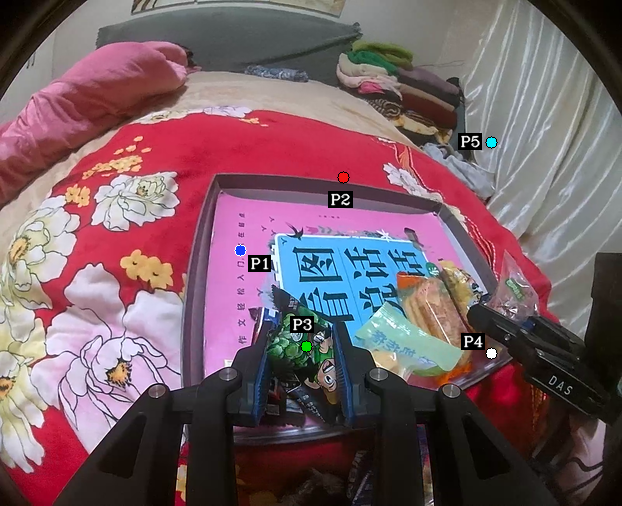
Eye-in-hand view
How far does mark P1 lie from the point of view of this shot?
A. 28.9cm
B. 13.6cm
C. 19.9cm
C. 19.9cm
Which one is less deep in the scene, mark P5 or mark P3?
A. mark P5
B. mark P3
B. mark P3
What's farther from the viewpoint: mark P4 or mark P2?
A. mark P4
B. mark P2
B. mark P2
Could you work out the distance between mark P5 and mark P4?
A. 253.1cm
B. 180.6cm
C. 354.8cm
B. 180.6cm
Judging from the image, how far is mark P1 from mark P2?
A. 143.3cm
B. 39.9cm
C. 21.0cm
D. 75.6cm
C. 21.0cm
